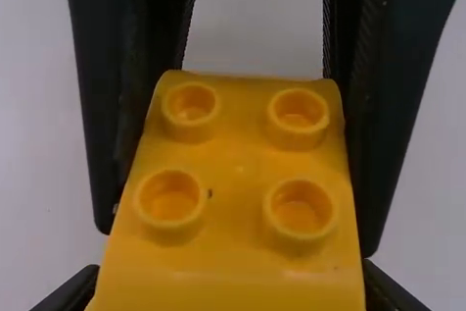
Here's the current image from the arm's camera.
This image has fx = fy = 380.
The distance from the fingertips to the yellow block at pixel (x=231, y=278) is 5 centimetres.
